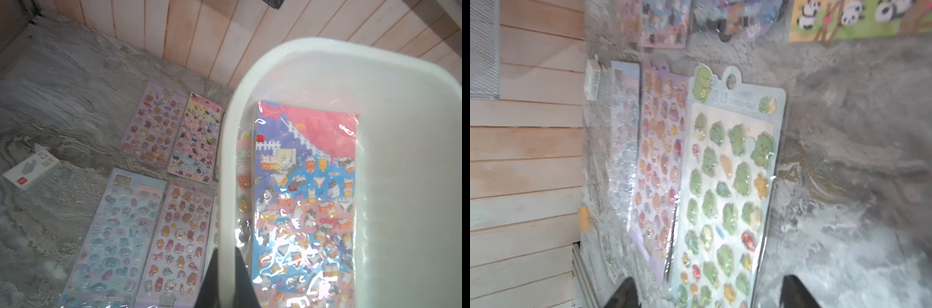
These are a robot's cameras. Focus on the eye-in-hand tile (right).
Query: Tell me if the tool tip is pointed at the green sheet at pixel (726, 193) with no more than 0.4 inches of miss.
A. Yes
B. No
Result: B
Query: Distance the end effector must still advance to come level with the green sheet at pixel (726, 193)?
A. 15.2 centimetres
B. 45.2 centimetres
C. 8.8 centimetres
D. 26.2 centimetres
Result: C
